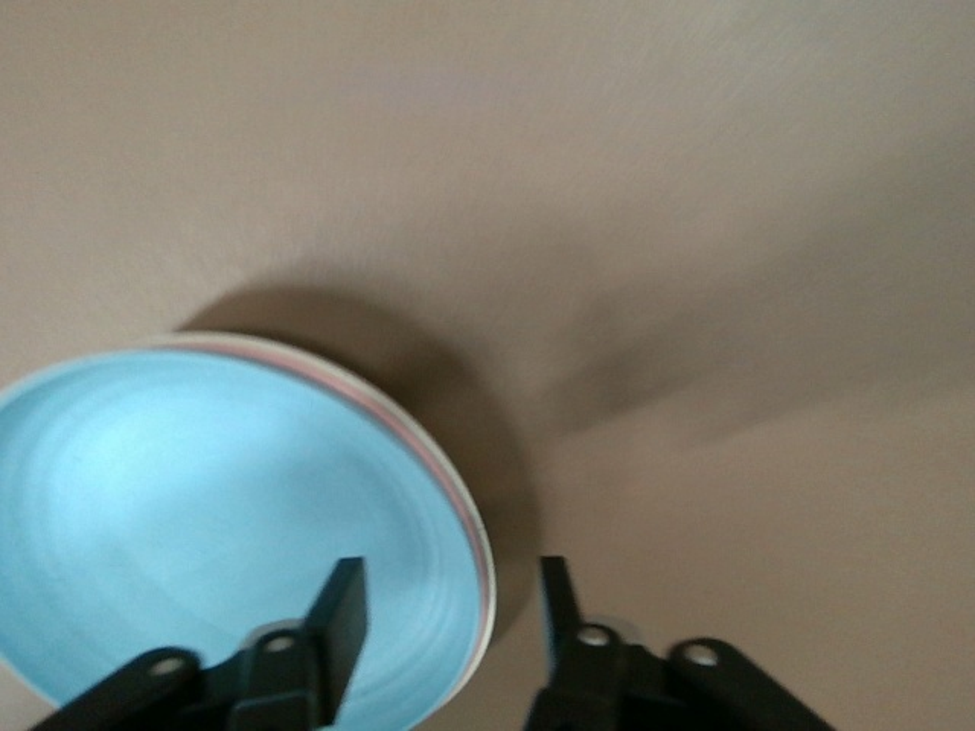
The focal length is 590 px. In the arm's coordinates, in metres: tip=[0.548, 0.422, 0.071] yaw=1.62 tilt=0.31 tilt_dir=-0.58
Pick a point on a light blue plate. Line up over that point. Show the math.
Light blue plate: at (188, 491)
Going straight down, the gripper lands at: (497, 452)
Gap right in the image ≈ -0.123 m
Gap up in the image ≈ -0.016 m
Image right, in the arm's axes = (cos(yaw), sin(yaw)) = (cos(1.62), sin(1.62)) = (-0.049, 0.999)
Image up, in the arm's axes = (-sin(yaw), cos(yaw)) = (-0.999, -0.049)
Move = gap right * image right + gap up * image up = -0.123 * (-0.049, 0.999) + (-0.016) * (-0.999, -0.049) = (0.022, -0.122) m
New position = tip + move = (0.548, 0.422) + (0.022, -0.122) = (0.570, 0.300) m
Distance to move = sqrt(0.022^2 + (-0.122)^2) = 0.124 m
Lined up before moving (within 0.02 m)? 0.124 >= 0.02, so no
